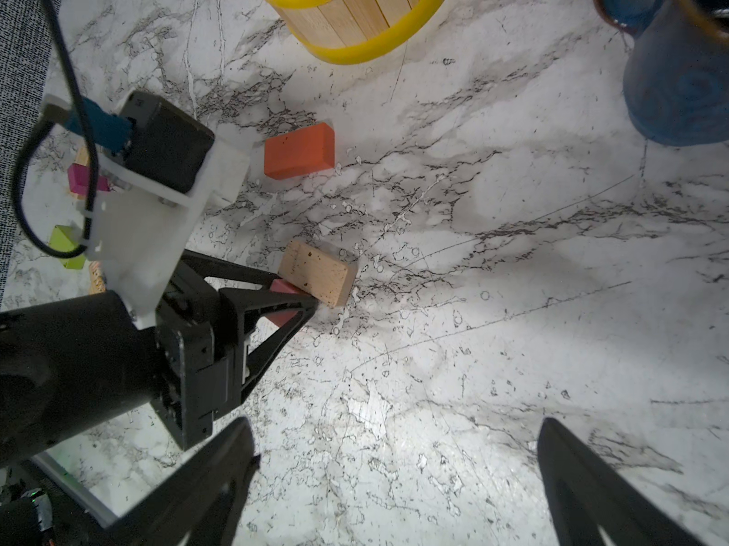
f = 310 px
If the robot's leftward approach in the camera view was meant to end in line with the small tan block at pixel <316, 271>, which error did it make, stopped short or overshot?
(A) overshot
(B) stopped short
(B) stopped short
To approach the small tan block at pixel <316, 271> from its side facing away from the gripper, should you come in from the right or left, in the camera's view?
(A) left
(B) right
(A) left
